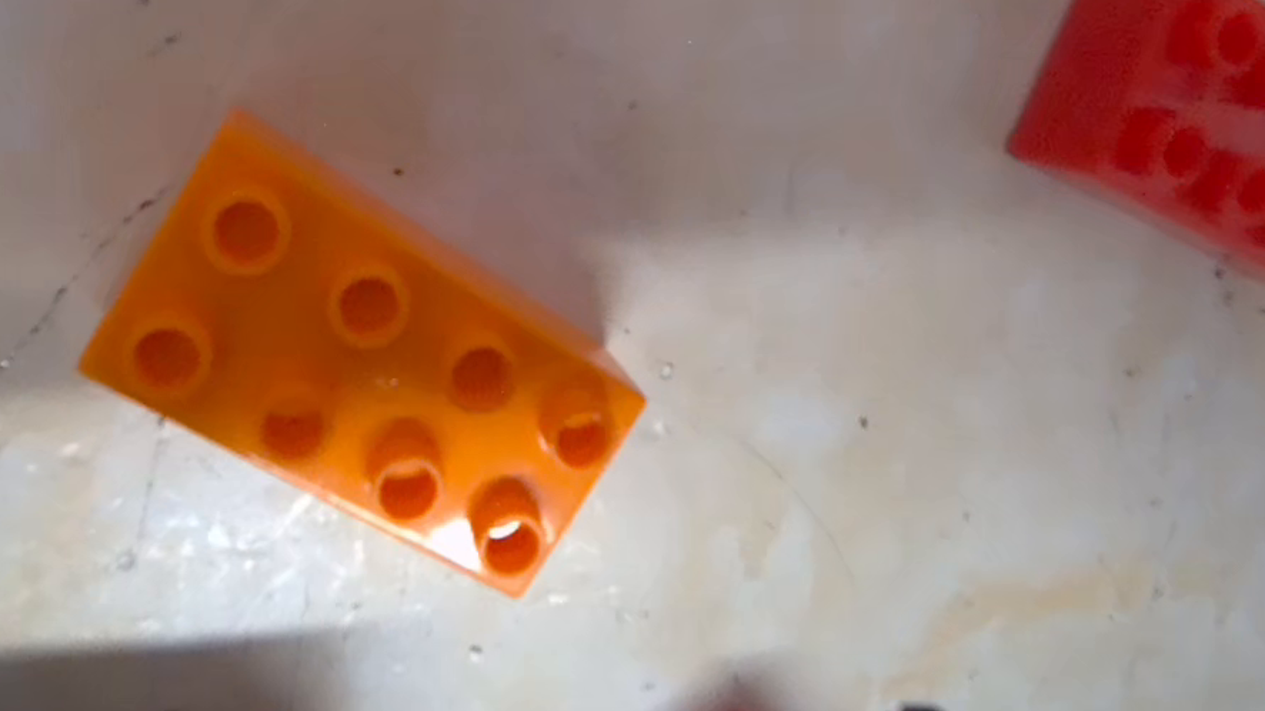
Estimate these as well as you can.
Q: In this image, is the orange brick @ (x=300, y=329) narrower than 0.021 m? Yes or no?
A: no
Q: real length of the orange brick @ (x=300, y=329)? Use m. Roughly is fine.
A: 0.06 m or so.
